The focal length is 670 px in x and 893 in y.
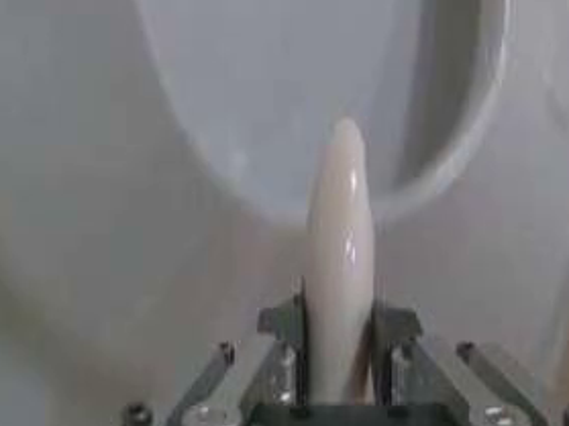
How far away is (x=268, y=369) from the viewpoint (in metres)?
0.153

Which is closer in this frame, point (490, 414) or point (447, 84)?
point (490, 414)

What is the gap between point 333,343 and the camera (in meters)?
0.180

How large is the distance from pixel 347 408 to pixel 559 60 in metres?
0.256

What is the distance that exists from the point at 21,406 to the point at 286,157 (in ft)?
0.468

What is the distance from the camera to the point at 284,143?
32.6 centimetres

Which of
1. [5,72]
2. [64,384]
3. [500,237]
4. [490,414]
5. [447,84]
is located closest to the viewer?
[490,414]

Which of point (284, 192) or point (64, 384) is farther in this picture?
point (284, 192)

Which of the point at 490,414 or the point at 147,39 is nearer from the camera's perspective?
the point at 490,414

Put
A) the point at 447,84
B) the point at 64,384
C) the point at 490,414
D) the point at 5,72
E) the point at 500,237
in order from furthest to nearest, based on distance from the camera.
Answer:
the point at 447,84 → the point at 500,237 → the point at 64,384 → the point at 5,72 → the point at 490,414

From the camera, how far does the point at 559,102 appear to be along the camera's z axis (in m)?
0.331

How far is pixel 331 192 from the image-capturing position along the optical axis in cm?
18.8

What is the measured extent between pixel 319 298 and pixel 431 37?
0.228m

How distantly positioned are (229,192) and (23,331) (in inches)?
3.28

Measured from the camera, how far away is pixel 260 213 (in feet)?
0.840

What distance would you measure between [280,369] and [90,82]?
10.7 cm

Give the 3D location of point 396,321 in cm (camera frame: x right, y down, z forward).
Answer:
(3.0, 2.1, 17.9)

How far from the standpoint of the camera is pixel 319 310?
18.3 centimetres

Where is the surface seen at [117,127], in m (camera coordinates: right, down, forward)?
(-0.058, -0.023, 0.228)

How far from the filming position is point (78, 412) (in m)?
0.260

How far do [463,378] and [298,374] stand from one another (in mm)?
46

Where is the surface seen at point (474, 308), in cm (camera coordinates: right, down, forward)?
(8.5, 3.2, 30.1)

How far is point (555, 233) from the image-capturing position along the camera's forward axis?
325 mm
